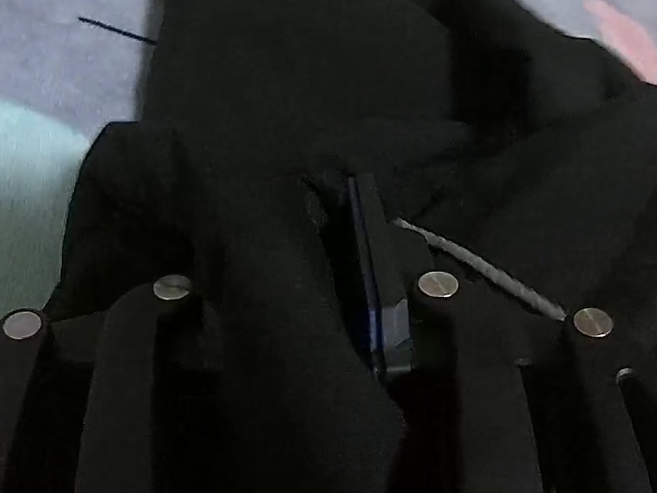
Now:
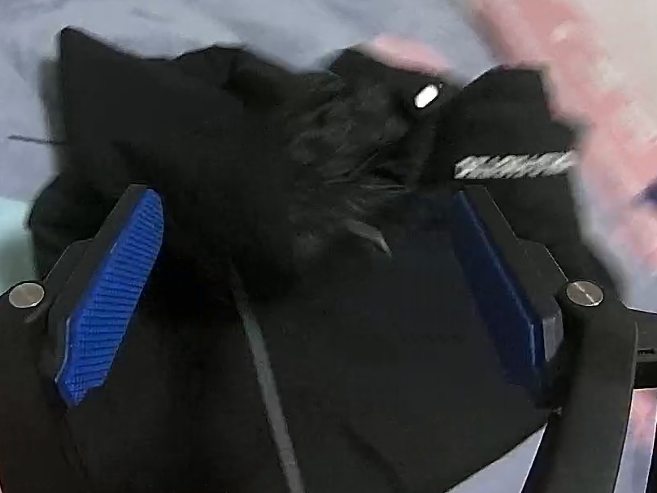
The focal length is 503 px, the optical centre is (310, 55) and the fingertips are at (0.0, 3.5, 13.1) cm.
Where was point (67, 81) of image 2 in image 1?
out of view
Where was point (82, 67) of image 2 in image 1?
out of view
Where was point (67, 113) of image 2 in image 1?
out of view
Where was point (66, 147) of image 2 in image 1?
[157, 50]
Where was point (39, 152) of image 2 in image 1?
[120, 51]
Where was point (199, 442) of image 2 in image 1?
out of view
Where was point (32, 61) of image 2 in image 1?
out of view
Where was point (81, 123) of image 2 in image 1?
[200, 20]
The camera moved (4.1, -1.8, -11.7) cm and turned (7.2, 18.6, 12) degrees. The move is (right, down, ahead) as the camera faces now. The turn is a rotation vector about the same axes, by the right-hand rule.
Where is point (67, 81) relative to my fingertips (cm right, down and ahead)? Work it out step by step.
Same point in image 1: out of view, so can't triangulate
Depth by eye ≈ 28.1 cm
Right of the camera ≈ -14.8 cm
Down from the camera ≈ 1.6 cm
From the fingertips = (right, down, depth) − fingertips = (-14.8, 1.6, 28.1) − (0.0, 3.5, 13.1) = (-14.8, -1.9, 15.0) cm
Is that point where the fingertips would close? no
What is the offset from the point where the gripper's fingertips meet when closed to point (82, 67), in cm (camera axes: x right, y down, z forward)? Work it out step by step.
Same point in image 1: out of view, so can't triangulate
Depth by eye ≈ 28.8 cm
Right of the camera ≈ -14.1 cm
Down from the camera ≈ 0.7 cm
From the fingertips = (right, down, depth) − fingertips = (-14.1, 0.7, 28.8) − (0.0, 3.5, 13.1) = (-14.1, -2.8, 15.7) cm
Is that point where the fingertips would close? no
